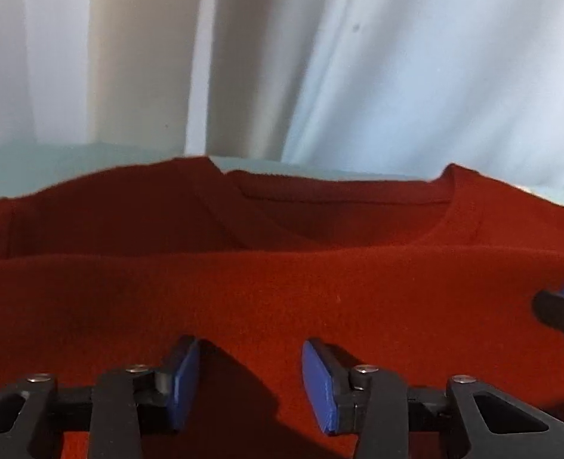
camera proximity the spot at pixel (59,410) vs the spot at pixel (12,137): the spot at pixel (59,410)
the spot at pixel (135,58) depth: 0.232 m
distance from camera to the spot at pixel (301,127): 0.295 m
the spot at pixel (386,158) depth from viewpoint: 0.331 m
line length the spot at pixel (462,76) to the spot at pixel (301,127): 0.128 m
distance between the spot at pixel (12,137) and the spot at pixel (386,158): 0.269 m
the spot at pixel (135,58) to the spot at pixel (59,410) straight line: 0.207 m
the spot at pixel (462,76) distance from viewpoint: 0.295 m
